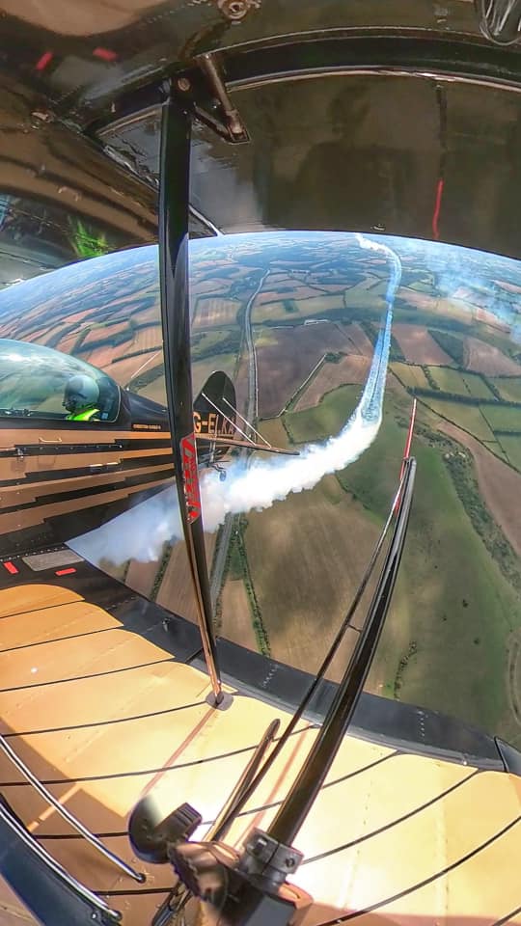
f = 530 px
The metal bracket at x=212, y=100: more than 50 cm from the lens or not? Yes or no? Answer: yes
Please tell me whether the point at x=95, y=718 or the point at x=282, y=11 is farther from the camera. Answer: the point at x=95, y=718
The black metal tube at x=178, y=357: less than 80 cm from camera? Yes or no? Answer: no
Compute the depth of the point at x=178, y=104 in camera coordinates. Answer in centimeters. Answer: about 96.1 cm
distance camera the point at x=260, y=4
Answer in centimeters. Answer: about 83.9 cm
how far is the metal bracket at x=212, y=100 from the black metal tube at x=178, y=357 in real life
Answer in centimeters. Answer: about 47.4 cm
